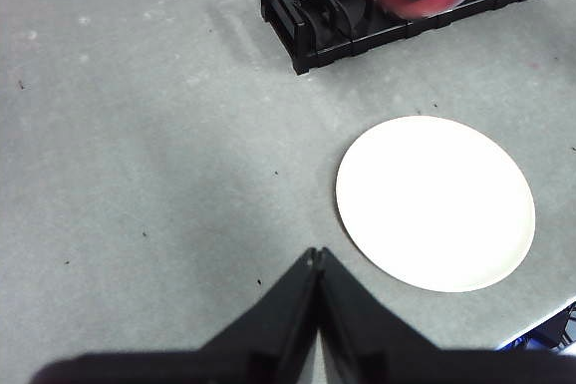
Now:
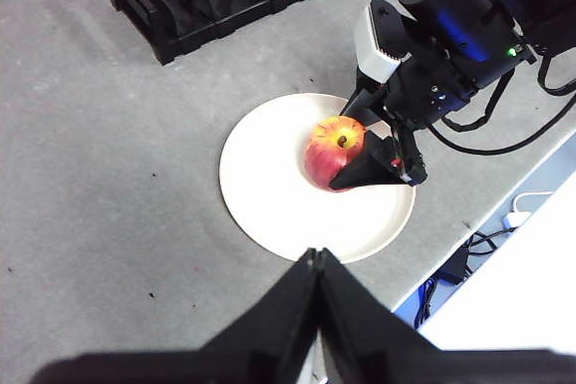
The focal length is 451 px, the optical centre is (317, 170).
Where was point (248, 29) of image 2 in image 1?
[381, 50]
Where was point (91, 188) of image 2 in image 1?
[221, 175]
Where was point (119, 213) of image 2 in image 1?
[241, 202]
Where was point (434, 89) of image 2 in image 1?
moved
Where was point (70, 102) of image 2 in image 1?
[215, 97]
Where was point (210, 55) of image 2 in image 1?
[342, 70]
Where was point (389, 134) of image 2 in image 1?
[511, 167]
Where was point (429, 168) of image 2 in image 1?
[550, 213]
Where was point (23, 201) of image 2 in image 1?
[164, 177]
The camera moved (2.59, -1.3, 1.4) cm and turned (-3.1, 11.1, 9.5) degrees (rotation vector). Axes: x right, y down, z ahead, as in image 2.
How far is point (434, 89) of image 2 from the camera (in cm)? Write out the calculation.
Match in image 1: it moved, so can't triangulate
Depth ≈ 36.9 cm
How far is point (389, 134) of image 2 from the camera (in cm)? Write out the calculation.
Match in image 1: (511, 167)
Lens distortion: small
Without the rotation = (511, 167) rotated by (3.1, -11.1, -9.5) degrees = (410, 120)
Disparity in x = 410 - 389 = 21 px
Pixels from centre = 410 - 317 = 93 px
Depth = (focal length * move right - pixels from centre * move ahead) / disparity = (451 * 2.59 - 93 * 1.4) / 21 = (1168.09 - 130.2) / 21 = 1037.89 / 21 = 49.4 cm
